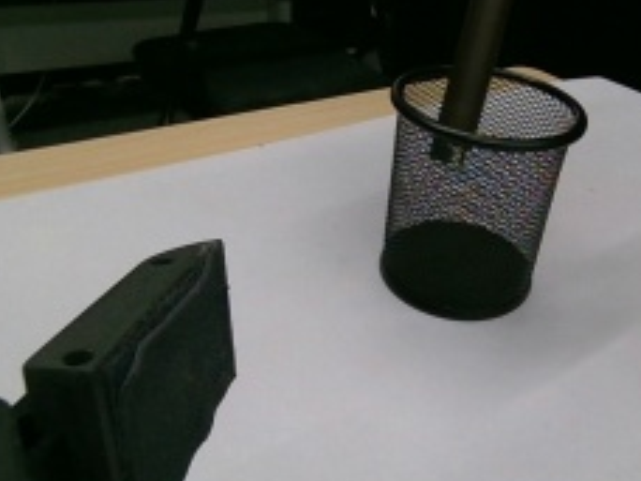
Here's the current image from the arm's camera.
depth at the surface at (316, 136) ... 0.459 m
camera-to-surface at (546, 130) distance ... 0.284 m
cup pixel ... (476, 192)
